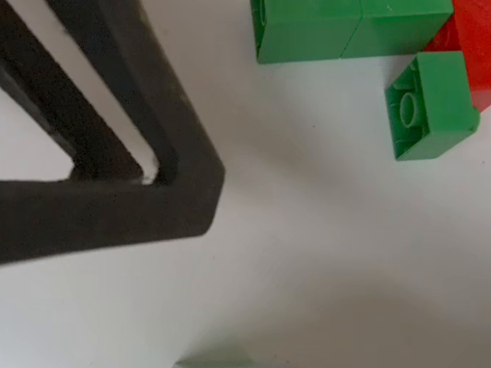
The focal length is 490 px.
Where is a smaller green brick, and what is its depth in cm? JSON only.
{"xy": [434, 116], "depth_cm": 18.9}
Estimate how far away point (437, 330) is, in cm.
20.6
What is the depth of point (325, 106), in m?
0.222
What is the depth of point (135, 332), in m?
0.194
